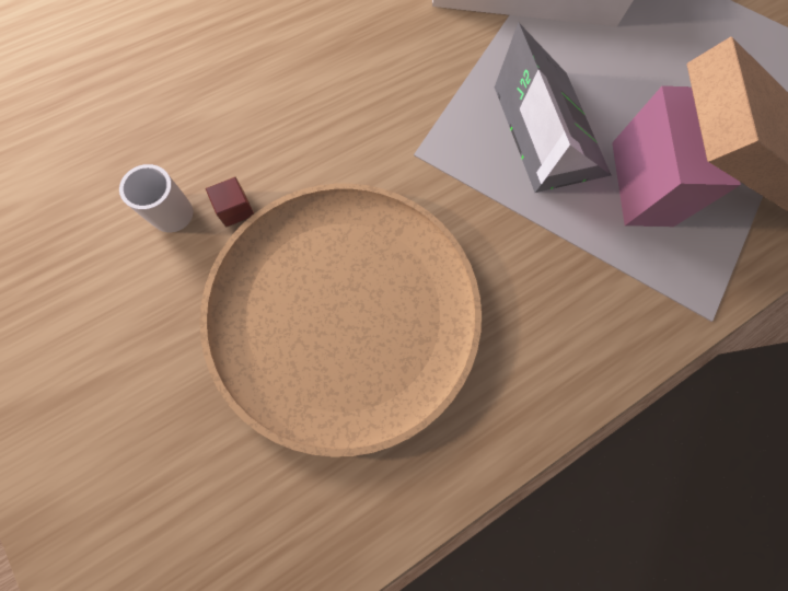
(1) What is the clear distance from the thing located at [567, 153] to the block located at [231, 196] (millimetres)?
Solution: about 214mm
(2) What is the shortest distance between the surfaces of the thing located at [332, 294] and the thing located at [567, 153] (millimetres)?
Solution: about 81mm
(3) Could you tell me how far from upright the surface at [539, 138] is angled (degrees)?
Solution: about 0°
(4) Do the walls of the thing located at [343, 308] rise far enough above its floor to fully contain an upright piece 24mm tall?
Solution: no
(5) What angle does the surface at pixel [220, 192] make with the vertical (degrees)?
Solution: about 90°
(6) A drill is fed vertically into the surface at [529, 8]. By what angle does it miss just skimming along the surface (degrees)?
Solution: about 0°
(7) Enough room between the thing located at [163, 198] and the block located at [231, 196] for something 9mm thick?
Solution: yes
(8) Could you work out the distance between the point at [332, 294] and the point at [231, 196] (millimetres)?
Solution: about 99mm
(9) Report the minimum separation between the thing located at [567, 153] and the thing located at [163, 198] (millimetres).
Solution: about 257mm
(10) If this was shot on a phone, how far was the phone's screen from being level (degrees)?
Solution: about 16°
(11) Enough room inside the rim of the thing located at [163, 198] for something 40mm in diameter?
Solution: no
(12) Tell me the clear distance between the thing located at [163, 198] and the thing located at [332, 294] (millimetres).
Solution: about 39mm
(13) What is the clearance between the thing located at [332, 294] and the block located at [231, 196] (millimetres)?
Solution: about 6mm
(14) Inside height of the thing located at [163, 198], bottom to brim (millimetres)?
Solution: about 34mm
